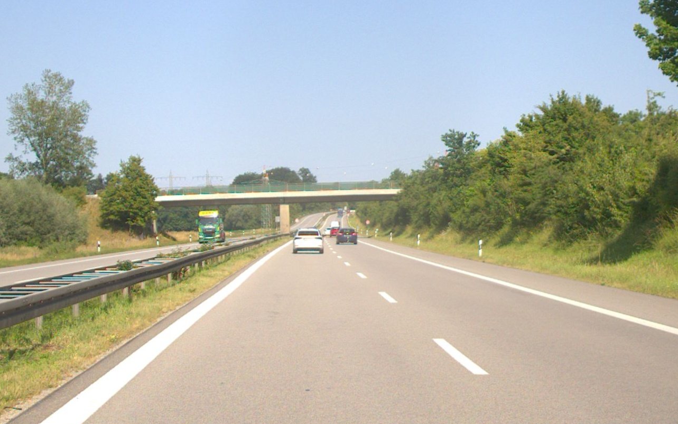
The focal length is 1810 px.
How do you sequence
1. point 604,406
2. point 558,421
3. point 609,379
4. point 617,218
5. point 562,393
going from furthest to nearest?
point 617,218 > point 609,379 > point 562,393 > point 604,406 > point 558,421

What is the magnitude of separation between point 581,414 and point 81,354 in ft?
24.1

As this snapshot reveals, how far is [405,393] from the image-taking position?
16430 millimetres

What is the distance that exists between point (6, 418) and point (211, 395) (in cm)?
241

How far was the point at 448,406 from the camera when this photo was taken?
49.6 feet

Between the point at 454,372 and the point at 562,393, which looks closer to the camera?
the point at 562,393

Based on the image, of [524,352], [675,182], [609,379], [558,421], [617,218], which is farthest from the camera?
[617,218]

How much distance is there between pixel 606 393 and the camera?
1656 centimetres

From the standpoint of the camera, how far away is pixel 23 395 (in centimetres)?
1563

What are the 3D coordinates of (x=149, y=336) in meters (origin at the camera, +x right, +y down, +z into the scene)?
(-2.54, 1.66, 24.26)

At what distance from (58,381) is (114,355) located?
3873 millimetres

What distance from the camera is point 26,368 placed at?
18259 mm

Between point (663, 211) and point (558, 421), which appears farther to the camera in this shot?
point (663, 211)

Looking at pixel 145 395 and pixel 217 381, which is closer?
pixel 145 395

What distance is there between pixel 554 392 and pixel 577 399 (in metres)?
0.67

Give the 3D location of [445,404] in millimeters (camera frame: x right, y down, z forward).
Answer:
(904, 1624, 15368)

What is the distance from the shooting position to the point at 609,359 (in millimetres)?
20723

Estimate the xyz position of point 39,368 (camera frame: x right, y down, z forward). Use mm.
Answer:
(-3008, 1556, 18157)

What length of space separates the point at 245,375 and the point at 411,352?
3700 mm

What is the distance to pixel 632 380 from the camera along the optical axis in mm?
17924

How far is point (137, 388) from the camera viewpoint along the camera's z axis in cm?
1658

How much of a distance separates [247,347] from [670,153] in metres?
53.4

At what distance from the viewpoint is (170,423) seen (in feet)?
45.3
